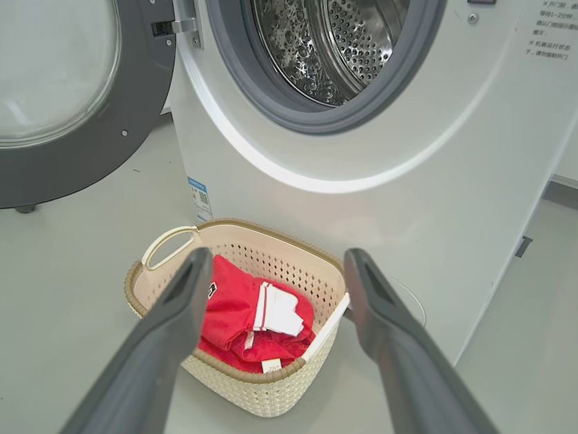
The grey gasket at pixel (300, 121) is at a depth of 45.1 cm.
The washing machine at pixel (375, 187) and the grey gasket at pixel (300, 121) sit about 13.1 cm from each other.
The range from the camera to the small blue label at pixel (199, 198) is 67.0 cm.
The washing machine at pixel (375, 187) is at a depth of 40.5 cm.
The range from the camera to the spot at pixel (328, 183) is 45.5 cm.
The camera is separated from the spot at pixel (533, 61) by 27.6 cm.
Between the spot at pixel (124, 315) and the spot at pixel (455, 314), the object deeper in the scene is the spot at pixel (124, 315).
